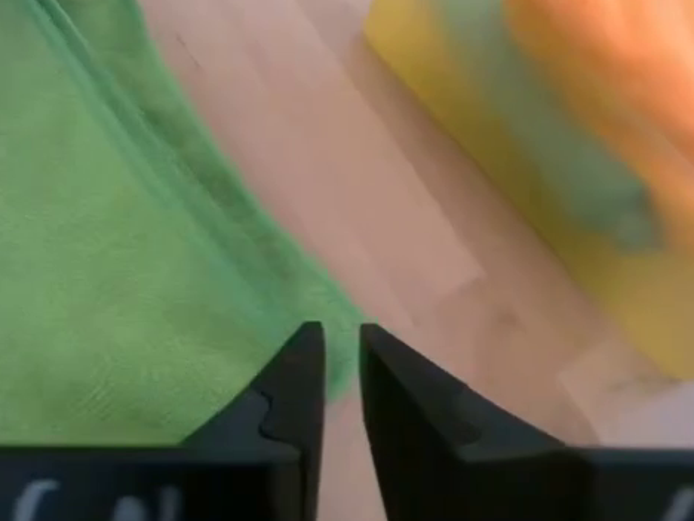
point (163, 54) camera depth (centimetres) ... 20.7
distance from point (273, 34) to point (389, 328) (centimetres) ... 16.2
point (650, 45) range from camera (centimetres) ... 18.8
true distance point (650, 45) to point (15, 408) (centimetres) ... 24.1
